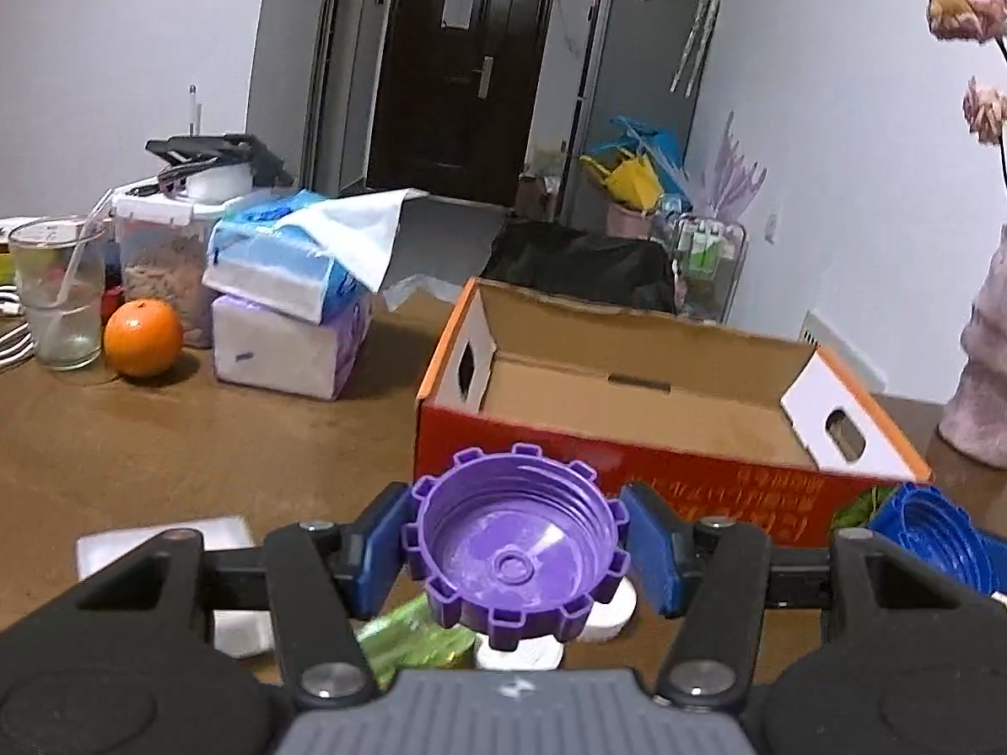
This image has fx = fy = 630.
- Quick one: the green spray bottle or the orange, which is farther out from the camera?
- the orange
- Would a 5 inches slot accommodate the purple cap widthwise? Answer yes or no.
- yes
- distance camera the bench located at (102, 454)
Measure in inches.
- approx. 13.0 inches
